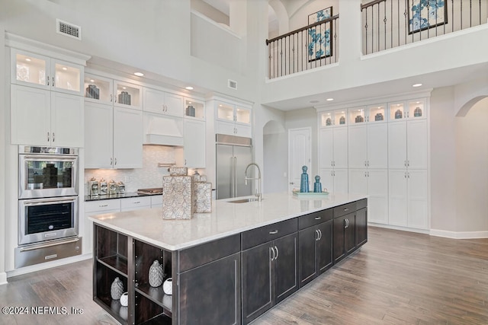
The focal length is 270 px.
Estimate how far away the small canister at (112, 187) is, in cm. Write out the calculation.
Opposite edges: (112, 180), (112, 194)
Physical span ≈ 25.9 cm
Apparent span = 194 - 180 = 14 px
Depth = focal length · physical span / apparent span = 270 · 25.9 / 14 = 499.5 cm
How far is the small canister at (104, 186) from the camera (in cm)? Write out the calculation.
Opposite edges: (103, 179), (104, 195)
Physical span ≈ 27.5 cm
Apparent span = √((104 - 103)² + (195 - 179)²) = 16 px
Depth = focal length · physical span / apparent span = 270 · 27.5 / 16 = 464.1 cm
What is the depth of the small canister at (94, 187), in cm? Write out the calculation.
Opposite edges: (93, 177), (93, 196)
Physical span ≈ 31.4 cm
Apparent span = 196 - 177 = 19 px
Depth = focal length · physical span / apparent span = 270 · 31.4 / 19 = 446.2 cm
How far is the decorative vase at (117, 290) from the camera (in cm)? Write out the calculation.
Opposite edges: (117, 277), (117, 300)
Physical span ≈ 20.1 cm
Apparent span = 300 - 277 = 23 px
Depth = focal length · physical span / apparent span = 270 · 20.1 / 23 = 236.0 cm
